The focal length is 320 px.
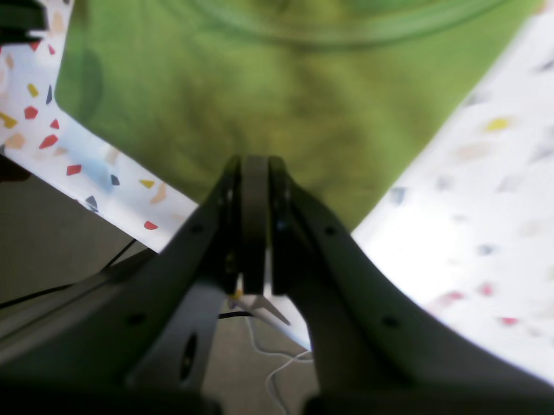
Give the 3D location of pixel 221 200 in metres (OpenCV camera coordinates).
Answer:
(-0.017, -0.002, 0.094)

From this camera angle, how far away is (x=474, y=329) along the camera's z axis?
0.160m

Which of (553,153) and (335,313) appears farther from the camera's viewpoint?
(553,153)

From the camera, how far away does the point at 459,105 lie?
138 millimetres

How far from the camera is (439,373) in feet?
0.160

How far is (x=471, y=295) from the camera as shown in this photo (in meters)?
0.157

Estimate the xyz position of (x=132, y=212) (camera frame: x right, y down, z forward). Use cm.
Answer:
(-8.7, 0.3, 18.6)

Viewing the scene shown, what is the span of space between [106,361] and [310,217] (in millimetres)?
58

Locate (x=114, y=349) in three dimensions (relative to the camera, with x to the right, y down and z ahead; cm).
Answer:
(-2.6, 2.3, 4.9)

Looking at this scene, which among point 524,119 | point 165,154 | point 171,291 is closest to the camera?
point 171,291

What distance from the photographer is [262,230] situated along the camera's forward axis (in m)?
0.089

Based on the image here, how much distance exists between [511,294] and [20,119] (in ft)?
0.955

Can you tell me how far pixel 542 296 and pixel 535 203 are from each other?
0.045 meters

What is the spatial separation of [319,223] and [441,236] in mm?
95

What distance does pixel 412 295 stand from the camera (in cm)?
16.3

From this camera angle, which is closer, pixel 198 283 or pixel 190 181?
pixel 198 283

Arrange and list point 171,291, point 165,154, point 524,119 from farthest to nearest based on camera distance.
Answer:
point 165,154
point 524,119
point 171,291

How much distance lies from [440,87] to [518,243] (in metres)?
0.078

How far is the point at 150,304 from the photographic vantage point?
6.0 cm

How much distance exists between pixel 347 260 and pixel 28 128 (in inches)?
8.56

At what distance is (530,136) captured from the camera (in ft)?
0.445

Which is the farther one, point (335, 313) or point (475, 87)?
point (475, 87)

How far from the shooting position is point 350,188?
0.513 ft
